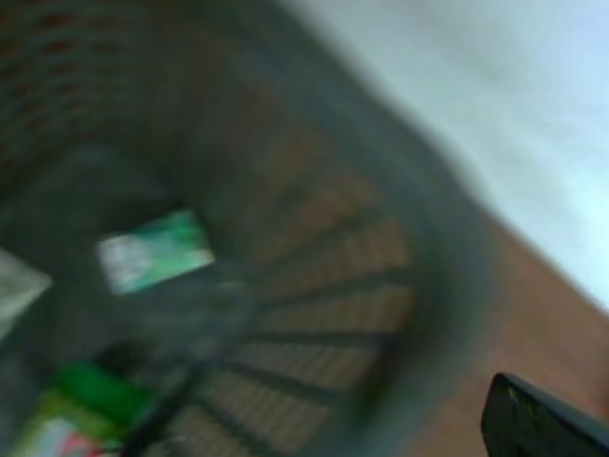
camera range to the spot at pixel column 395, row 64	52 centimeters
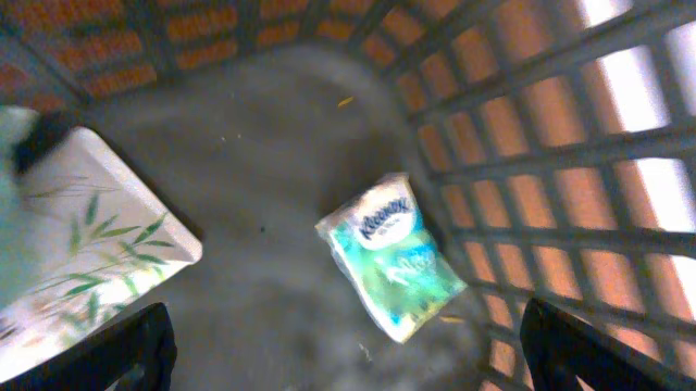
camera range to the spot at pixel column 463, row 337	22 centimeters
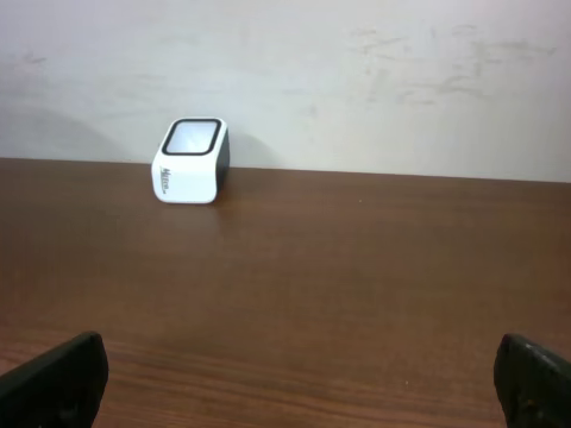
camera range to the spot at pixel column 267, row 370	30 centimeters
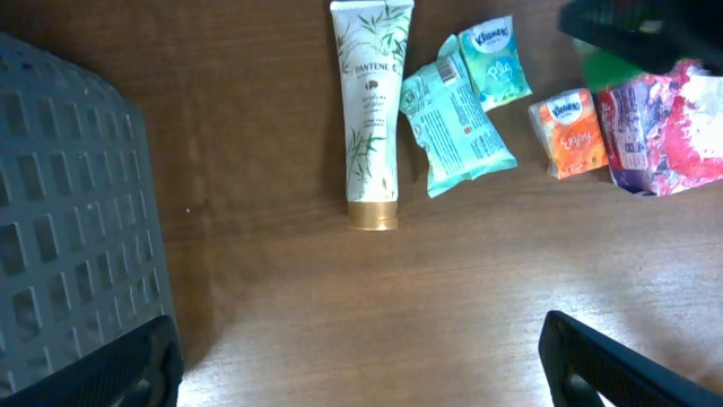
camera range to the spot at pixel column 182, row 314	39 centimeters
